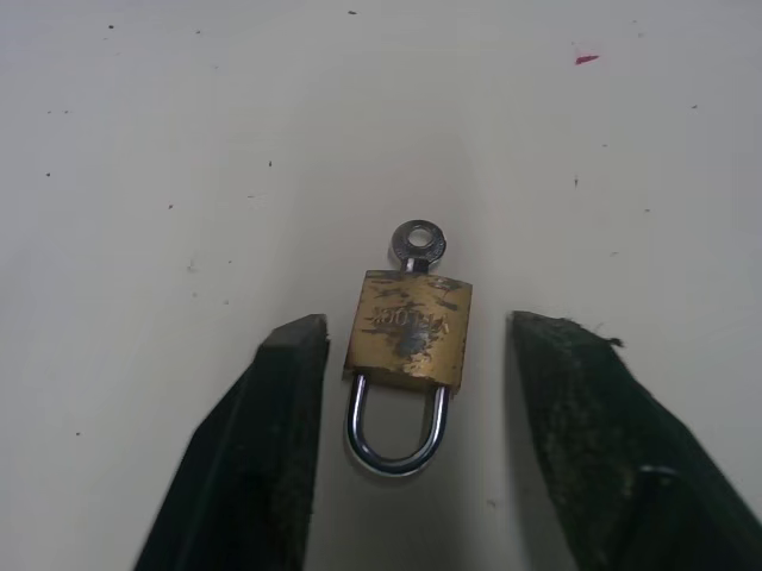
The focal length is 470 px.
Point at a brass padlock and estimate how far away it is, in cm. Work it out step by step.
Location: (411, 318)
Edge pixels: (381, 474), (433, 225)
Apparent size = √((433 - 381)² + (474 - 225)²) = 254 px
Actual size ≈ 5.5 cm
Depth = focal length · actual size / apparent size = 470 · 5.5 / 254 = 10.2 cm
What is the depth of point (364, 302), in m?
0.098
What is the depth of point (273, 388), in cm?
7.7
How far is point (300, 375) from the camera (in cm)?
8.3
